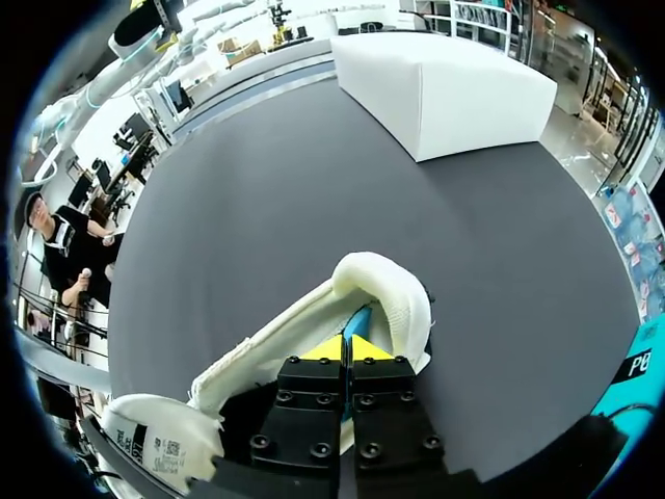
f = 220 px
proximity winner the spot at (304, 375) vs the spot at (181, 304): spot at (304, 375)
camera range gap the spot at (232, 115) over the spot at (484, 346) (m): 0.335
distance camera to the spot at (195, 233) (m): 0.273
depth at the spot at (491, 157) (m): 0.251
